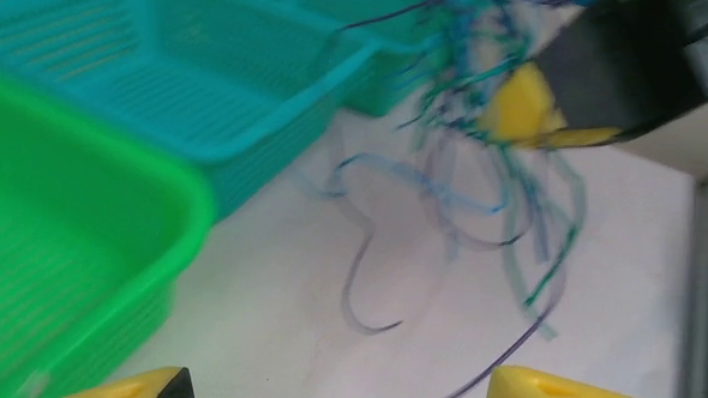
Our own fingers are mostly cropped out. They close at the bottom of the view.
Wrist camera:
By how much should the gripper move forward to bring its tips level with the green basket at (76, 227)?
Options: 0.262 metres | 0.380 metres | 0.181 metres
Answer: 0.262 metres
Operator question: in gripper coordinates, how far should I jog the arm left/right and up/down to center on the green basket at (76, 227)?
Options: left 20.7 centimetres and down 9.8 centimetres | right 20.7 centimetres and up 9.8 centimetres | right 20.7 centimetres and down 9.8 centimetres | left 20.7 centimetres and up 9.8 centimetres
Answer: left 20.7 centimetres and down 9.8 centimetres
